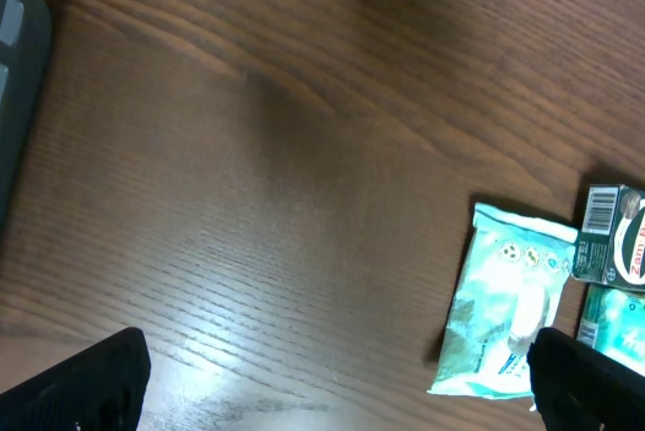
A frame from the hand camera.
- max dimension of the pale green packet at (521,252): 11.7 centimeters
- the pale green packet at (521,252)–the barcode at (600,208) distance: 6.7 centimeters
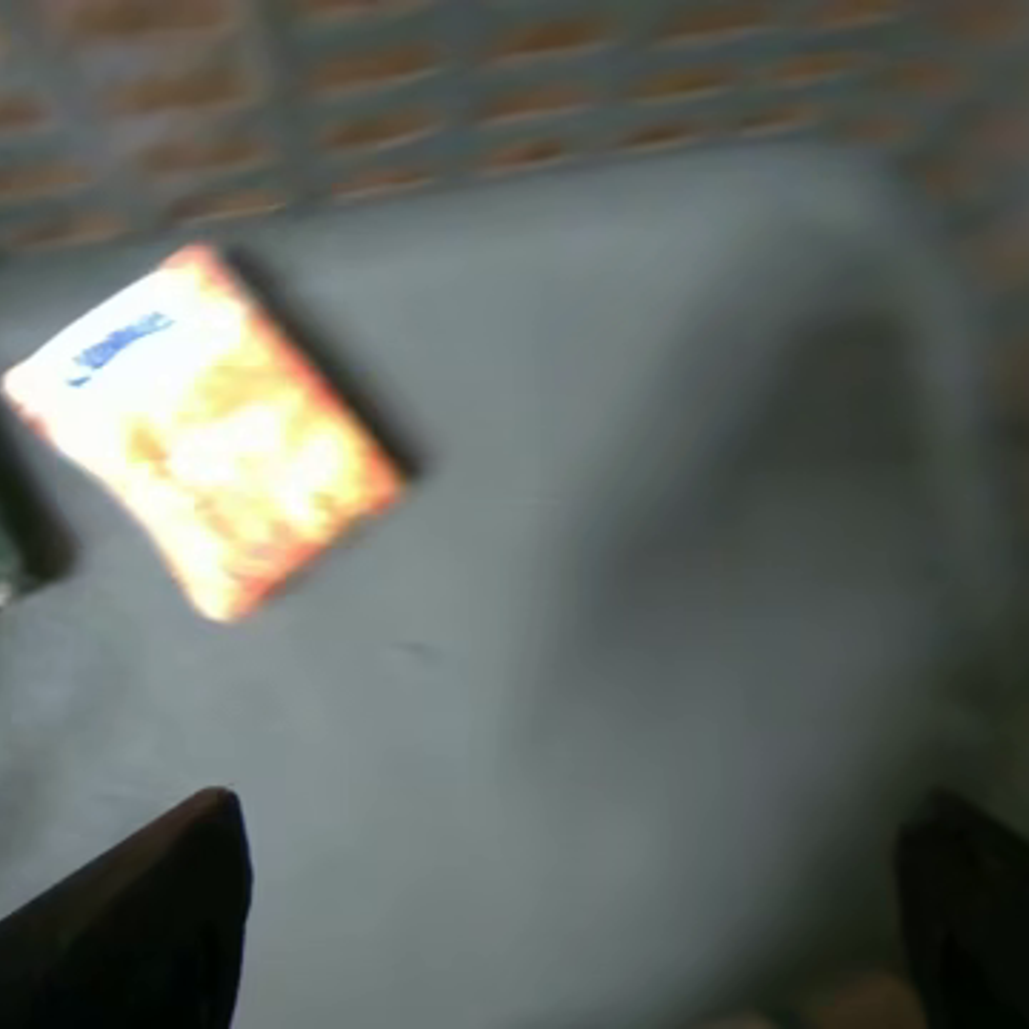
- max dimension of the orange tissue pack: 7.3 centimeters
